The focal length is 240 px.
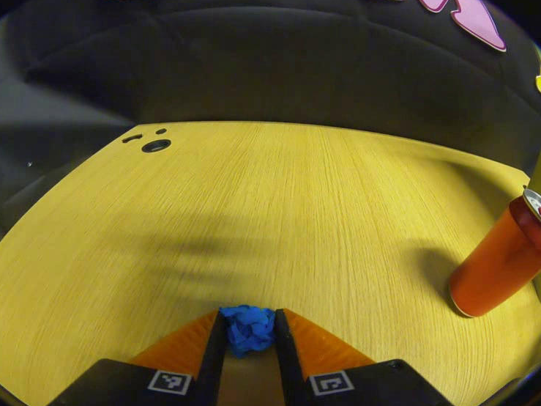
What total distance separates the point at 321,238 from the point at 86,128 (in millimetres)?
519

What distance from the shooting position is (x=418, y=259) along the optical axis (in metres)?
0.188

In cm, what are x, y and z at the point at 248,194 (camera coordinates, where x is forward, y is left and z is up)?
(25.3, 2.4, 1.1)

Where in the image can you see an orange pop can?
(504,256)

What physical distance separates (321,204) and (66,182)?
1.256ft

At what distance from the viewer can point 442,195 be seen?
0.910 feet

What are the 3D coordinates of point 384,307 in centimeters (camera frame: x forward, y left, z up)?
(15.0, -9.1, -8.9)

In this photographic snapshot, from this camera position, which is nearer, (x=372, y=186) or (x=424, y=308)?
(x=424, y=308)

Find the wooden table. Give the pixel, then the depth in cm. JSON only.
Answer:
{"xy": [248, 215], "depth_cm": 22.8}

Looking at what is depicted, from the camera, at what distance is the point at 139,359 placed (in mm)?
68

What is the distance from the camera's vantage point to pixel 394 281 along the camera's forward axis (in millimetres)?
170

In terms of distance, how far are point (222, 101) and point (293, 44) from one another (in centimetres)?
17.2

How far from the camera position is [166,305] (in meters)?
0.144

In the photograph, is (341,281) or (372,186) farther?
(372,186)

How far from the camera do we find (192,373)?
66 mm

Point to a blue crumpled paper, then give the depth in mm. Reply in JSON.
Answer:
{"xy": [250, 327], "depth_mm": 120}

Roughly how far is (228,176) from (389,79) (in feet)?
1.030

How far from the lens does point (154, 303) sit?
0.143 meters

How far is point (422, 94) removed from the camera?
0.997 ft

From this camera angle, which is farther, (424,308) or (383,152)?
(383,152)
